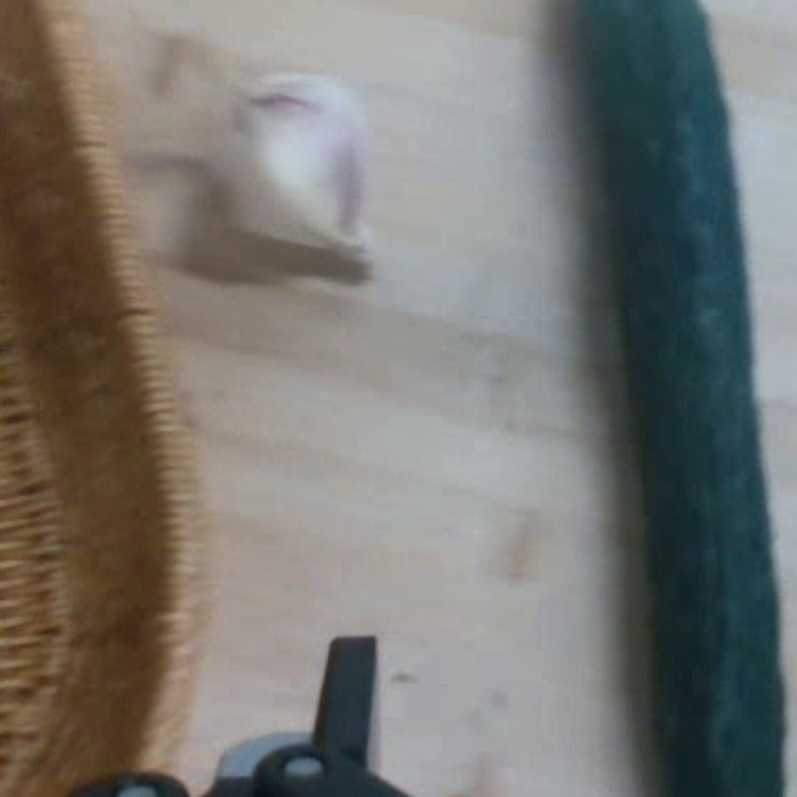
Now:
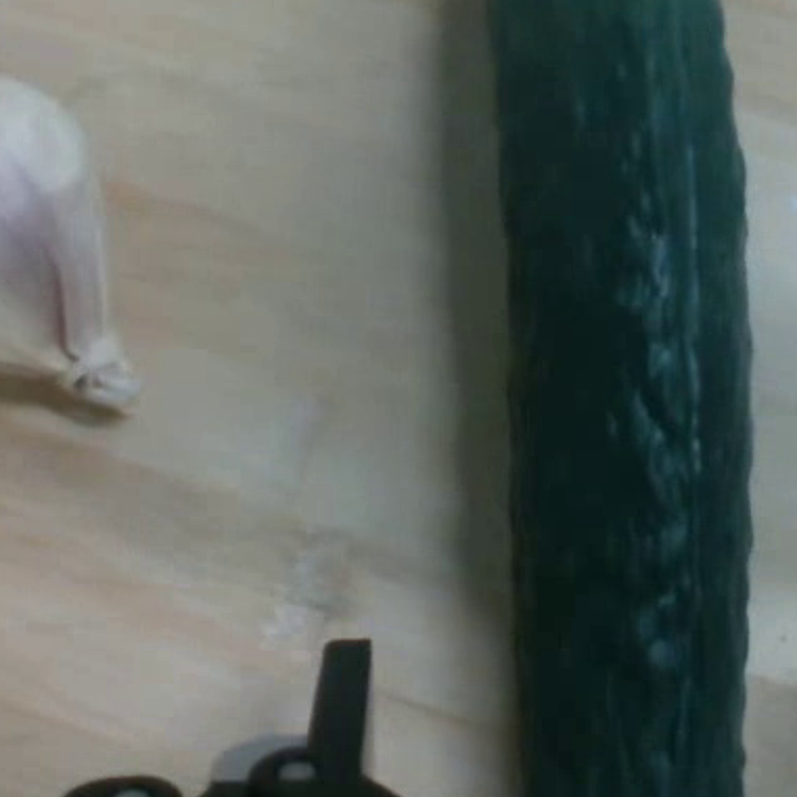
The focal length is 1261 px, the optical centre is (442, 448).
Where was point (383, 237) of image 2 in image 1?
[515, 168]
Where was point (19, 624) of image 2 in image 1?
[315, 405]
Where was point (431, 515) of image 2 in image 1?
[559, 326]
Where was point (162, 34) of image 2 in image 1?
[374, 61]
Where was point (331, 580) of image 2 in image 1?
[502, 368]
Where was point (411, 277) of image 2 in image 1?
[533, 190]
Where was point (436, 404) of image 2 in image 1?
[555, 262]
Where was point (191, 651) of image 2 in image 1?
[421, 415]
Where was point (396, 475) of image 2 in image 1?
[535, 304]
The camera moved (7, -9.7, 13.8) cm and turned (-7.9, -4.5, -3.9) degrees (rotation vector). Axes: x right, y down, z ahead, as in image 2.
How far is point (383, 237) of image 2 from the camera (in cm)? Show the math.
Match in image 1: (515, 168)
Lens distortion: small
Without the rotation = (515, 168) rotated by (7.9, 4.5, 3.9) degrees = (646, -15)
Shift in x = 646 - 383 = 263 px
Pixels from centre = 646 - 442 = 204 px
Depth = (focal length · move right - pixels from centre · move ahead) / shift = (1261 · 7 - 204 · 13.8) / 263 = (8827 - 2815.2) / 263 = 6011.8 / 263 = 22.9 cm
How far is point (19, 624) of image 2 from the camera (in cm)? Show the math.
Match in image 1: (315, 405)
Lens distortion: small
Without the rotation = (315, 405) rotated by (7.9, 4.5, 3.9) degrees = (423, 224)
Shift in x = 423 - 19 = 404 px
Pixels from centre = 423 - 442 = -19 px
Depth = (focal length · move right - pixels from centre · move ahead) / shift = (1261 · 7 - (-19) · 13.8) / 404 = (8827 - (-262.2)) / 404 = 9089.2 / 404 = 22.5 cm
